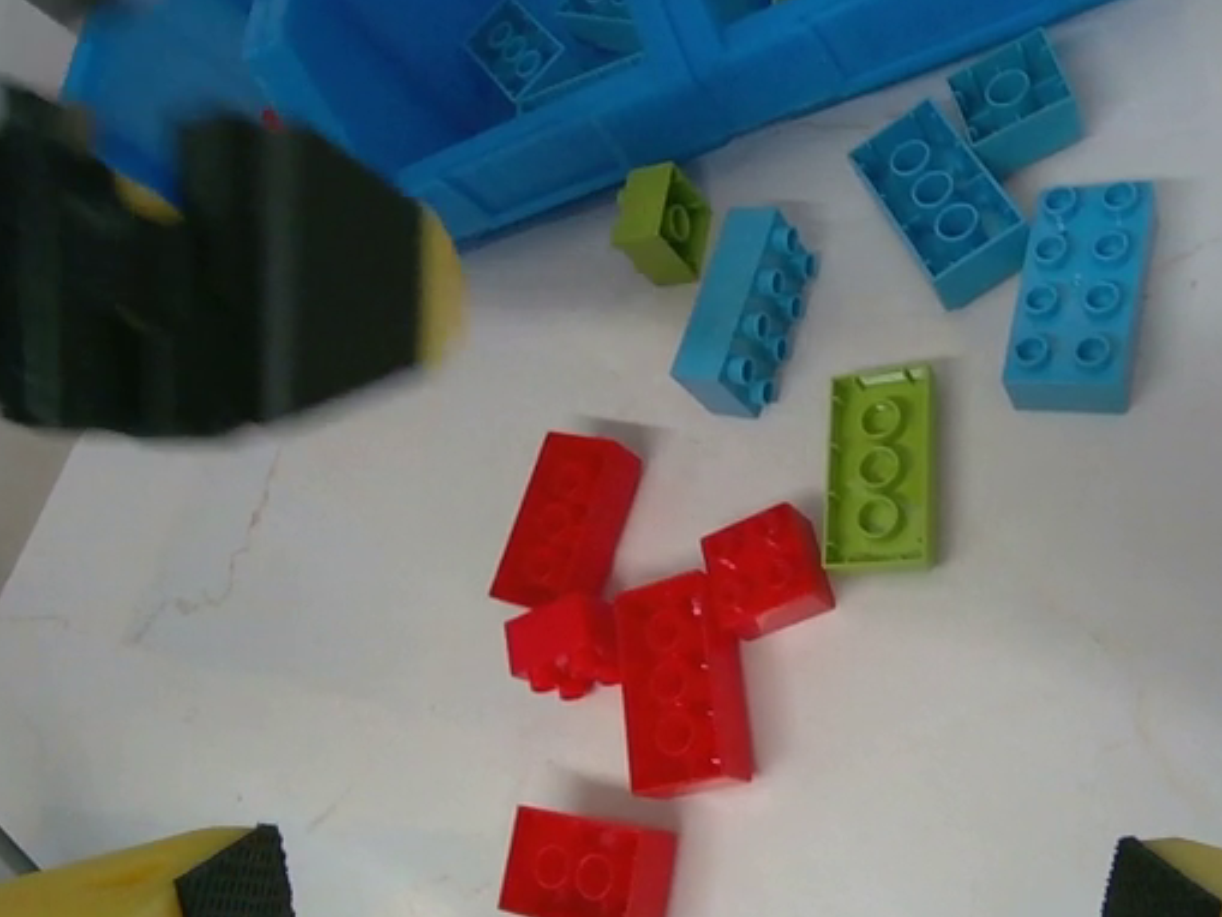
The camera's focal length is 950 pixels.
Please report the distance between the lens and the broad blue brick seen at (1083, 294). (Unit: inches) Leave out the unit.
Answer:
10.2
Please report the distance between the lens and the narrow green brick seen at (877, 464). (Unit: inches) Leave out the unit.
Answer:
11.4
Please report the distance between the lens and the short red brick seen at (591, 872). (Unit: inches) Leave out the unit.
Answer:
11.0
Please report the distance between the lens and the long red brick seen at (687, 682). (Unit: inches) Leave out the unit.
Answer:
11.1
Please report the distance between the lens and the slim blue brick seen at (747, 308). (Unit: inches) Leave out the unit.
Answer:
12.0
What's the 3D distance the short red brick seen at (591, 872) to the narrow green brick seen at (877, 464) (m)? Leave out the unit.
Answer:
0.150
